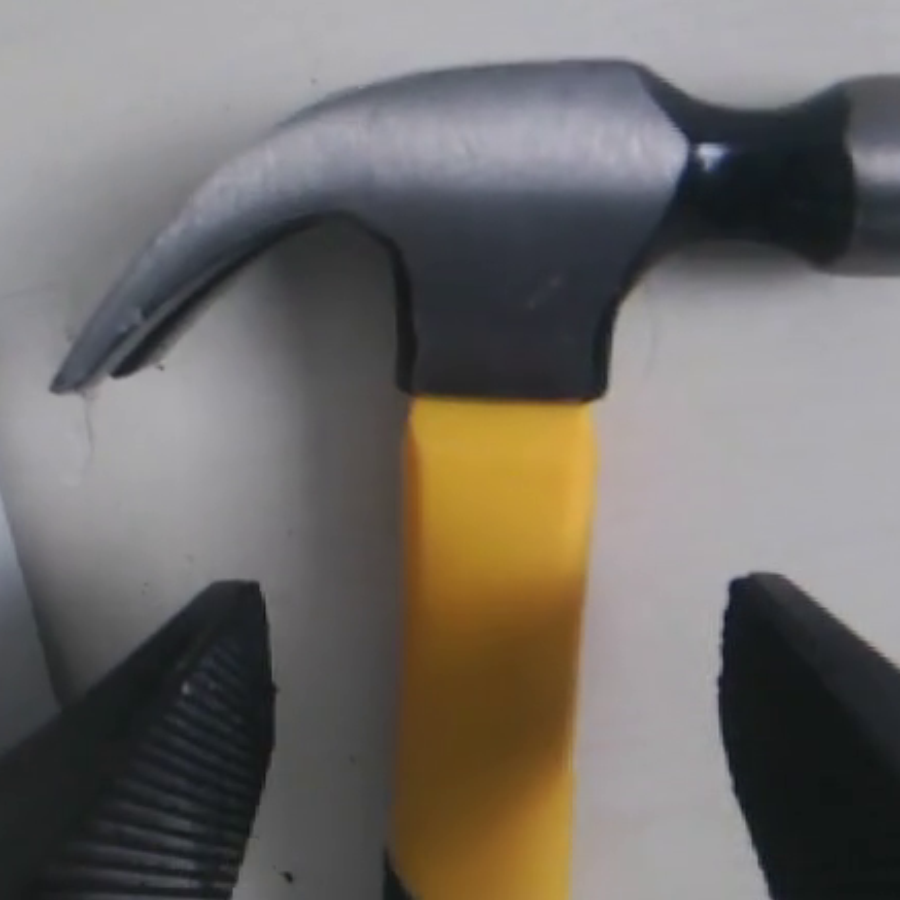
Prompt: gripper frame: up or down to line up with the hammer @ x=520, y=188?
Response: up

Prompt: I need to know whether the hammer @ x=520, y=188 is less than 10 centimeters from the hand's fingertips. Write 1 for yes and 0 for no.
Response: 1

